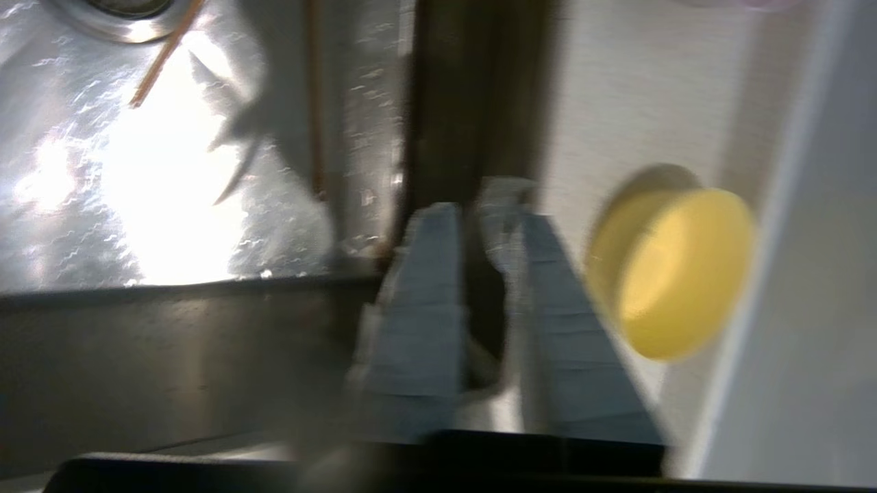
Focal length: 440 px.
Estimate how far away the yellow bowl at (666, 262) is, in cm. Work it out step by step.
True span: about 12.5 cm
Edges: (627, 344), (702, 187)
Apparent span = sqrt((702 - 627)^2 + (344 - 187)^2) = 174 px
Distance from the camera = focal length * true span / apparent span = 440 * 12.5 / 174 = 31.6 cm
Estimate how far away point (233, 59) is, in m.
0.378
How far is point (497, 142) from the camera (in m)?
0.306
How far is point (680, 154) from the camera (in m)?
0.305
